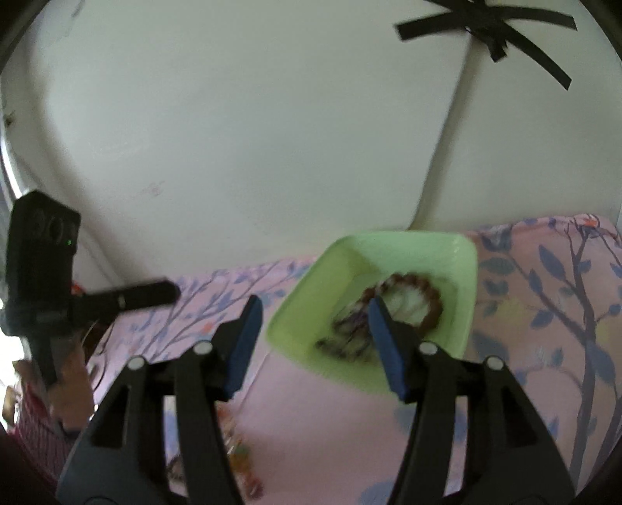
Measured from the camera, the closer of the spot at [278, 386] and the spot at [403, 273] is the spot at [278, 386].
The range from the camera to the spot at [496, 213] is 8.6 in.
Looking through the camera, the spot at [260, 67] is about 7.5 in away.
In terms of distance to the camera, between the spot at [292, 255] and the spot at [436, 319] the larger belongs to the spot at [292, 255].
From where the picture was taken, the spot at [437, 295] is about 8.3 in away.
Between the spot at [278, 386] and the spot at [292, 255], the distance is 7.9 in.
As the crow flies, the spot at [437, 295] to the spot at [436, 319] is 1.1 in.
